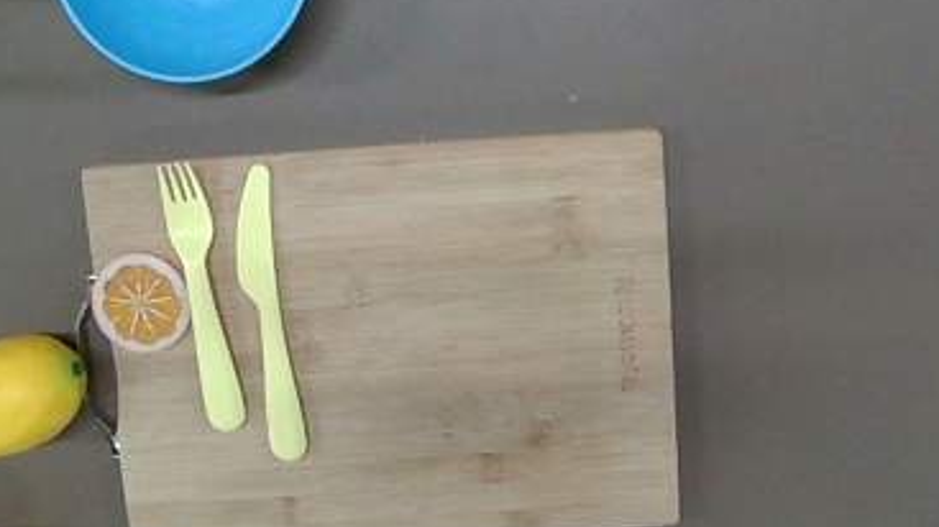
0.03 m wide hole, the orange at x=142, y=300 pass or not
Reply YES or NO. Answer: NO
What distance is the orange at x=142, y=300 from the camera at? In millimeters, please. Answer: 567 mm
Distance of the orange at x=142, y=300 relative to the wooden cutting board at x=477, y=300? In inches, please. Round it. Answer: 8 in
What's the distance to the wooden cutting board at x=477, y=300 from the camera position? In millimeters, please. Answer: 572 mm
